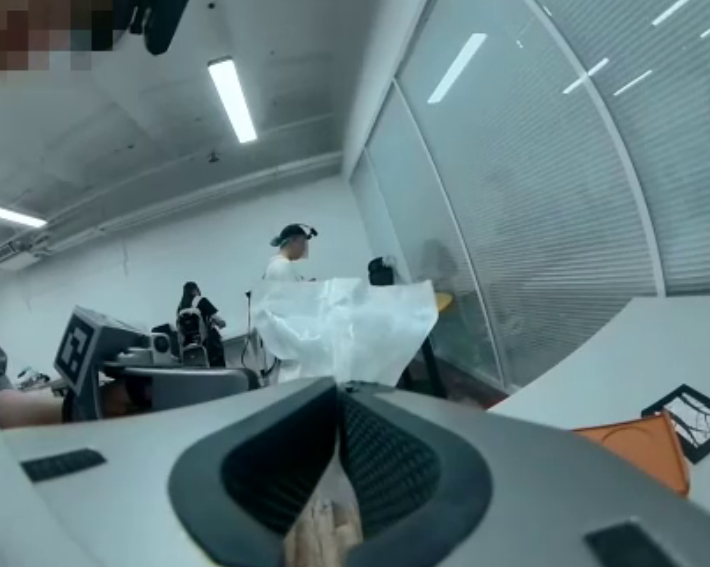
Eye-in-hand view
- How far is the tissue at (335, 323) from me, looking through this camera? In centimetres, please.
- 12.9 cm.
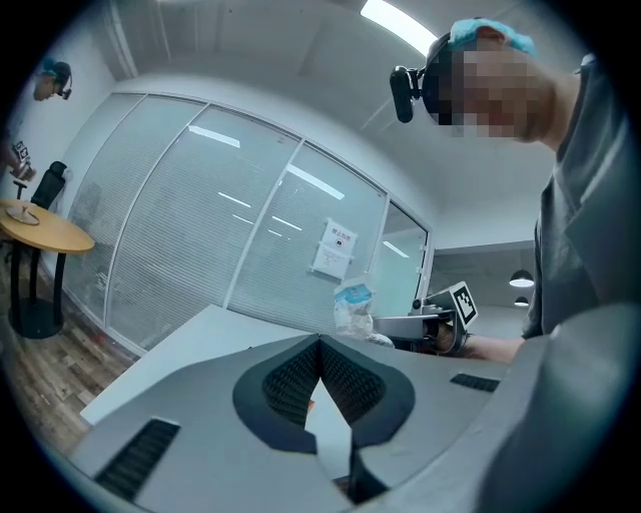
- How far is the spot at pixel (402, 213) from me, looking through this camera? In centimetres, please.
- 172.7 cm.
